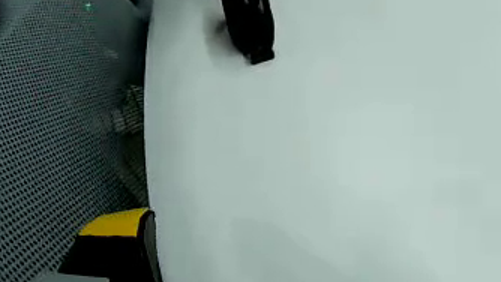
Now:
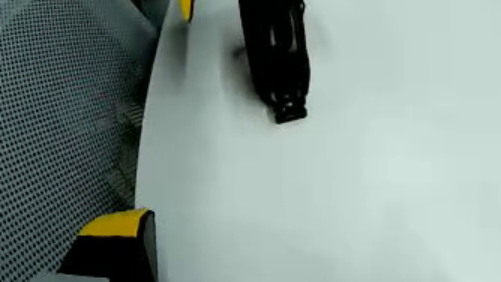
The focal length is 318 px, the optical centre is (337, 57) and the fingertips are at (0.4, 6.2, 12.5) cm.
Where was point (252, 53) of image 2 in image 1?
[230, 16]
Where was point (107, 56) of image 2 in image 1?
[109, 40]
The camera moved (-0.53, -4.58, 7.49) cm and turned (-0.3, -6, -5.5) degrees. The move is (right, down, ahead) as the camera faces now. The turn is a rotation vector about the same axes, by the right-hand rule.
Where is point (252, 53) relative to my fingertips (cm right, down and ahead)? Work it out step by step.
In image 1: (230, 16)
Lens distortion: small
Corrected for the turn = (230, 16) rotated by (0.3, 6, 5.5) degrees = (270, 7)
Disparity in y = 7 - 53 = -46 px
Pixels from centre = 7 - 57 = -50 px
Depth = (focal length * move down - pixels from centre * move ahead) / disparity = (318 * (-4.58) - (-50) * 7.49) / (-46) = (-1456.44 - (-374.5)) / (-46) = -1081.94 / (-46) = 23.5 cm
Right of the camera ≈ -6.4 cm
Down from the camera ≈ -0.3 cm
Offset = (right, down, depth) - fingertips = (-6.4, -0.3, 23.5) - (0.4, 6.2, 12.5) = (-6.8, -6.5, 11.0) cm
Between the fingers? no
